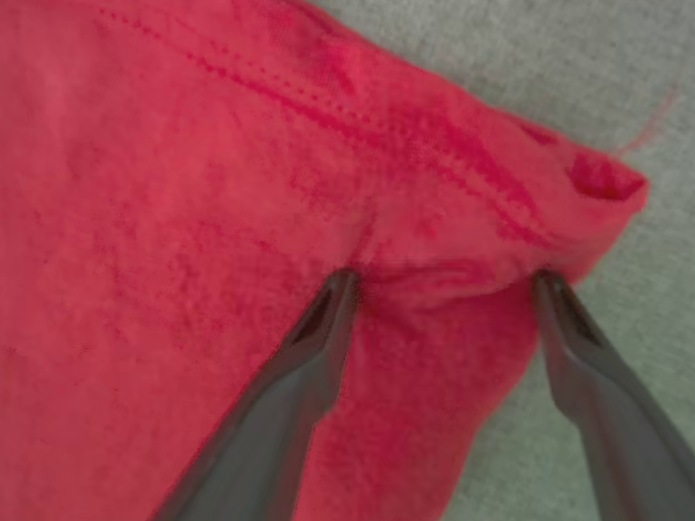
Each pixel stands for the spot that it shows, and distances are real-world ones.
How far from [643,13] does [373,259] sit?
87mm

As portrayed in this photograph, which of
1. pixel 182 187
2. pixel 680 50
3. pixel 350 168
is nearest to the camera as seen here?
pixel 680 50

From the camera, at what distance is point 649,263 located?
9.2 centimetres

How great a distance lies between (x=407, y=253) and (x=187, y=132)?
0.072m

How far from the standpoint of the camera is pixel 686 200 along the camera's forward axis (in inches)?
3.50

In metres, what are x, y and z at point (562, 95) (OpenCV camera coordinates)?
(0.048, -0.038, 0.093)

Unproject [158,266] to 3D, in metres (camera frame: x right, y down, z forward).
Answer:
(-0.056, 0.002, 0.145)

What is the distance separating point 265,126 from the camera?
12.9cm

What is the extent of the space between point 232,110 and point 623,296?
4.42 inches

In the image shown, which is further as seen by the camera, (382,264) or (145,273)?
(145,273)

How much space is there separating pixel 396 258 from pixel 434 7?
0.060m

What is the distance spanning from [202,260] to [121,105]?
46 mm

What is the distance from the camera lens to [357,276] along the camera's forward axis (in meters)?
0.124

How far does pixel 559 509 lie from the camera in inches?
4.07

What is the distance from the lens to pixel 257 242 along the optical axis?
138 millimetres

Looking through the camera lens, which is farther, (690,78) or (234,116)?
(234,116)

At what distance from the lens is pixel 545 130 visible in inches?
3.79

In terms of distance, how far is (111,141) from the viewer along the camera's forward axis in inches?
5.30

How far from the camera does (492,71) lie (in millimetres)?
96

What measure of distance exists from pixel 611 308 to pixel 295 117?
9.4cm

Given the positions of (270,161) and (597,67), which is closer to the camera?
(597,67)

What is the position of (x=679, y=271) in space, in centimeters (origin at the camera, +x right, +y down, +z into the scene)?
(7.7, 0.3, 9.0)

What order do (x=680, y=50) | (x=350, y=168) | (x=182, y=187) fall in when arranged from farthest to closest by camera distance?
(x=182, y=187), (x=350, y=168), (x=680, y=50)
